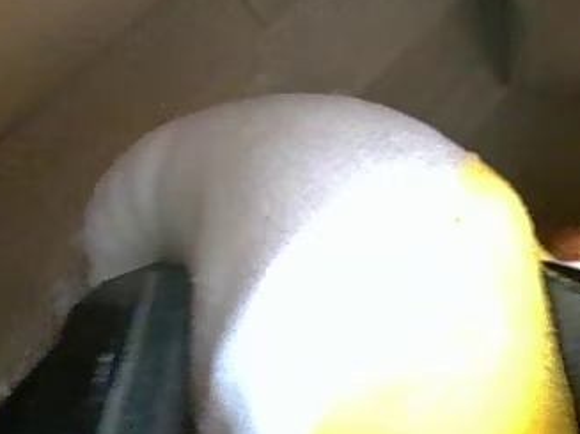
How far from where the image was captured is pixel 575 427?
0.080 m

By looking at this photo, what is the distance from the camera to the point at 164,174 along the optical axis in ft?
0.334

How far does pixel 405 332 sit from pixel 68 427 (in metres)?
0.034

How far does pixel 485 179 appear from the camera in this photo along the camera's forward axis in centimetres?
8.4

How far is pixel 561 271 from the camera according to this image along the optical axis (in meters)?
0.089

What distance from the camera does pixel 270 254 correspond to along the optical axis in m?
0.072

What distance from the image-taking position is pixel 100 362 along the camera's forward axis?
0.234 feet

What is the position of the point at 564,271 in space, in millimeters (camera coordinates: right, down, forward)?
(35, 7, 89)

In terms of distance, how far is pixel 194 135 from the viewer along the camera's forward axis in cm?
10.0

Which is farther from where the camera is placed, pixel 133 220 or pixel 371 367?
pixel 133 220

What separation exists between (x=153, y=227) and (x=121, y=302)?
0.022 m

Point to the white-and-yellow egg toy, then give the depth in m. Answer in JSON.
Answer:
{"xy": [348, 356], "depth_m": 0.070}

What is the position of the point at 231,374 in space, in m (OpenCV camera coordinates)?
(-0.006, 0.016, 0.070)

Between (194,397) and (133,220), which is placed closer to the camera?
(194,397)

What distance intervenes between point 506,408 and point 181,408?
0.035 meters

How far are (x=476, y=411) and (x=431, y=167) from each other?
27 millimetres

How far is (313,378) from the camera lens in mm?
70
